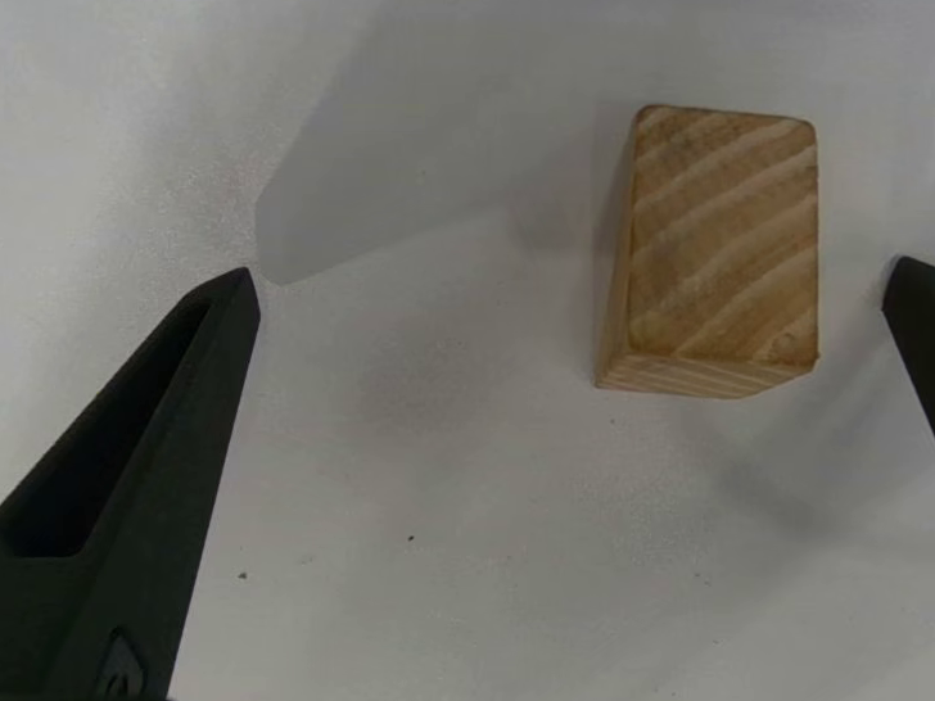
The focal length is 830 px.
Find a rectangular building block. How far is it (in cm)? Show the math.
Position in the image: (709, 315)
Endpoints: (619, 245), (817, 264)
Size in pixels = √((817 - 619)² + (264 - 245)²) = 199 px
True size ≈ 2.6 cm
Distance = focal length · true size / size in pixels = 830 · 2.6 / 199 = 10.8 cm
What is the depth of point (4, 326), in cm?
14.0
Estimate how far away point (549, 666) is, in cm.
18.3
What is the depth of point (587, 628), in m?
0.17
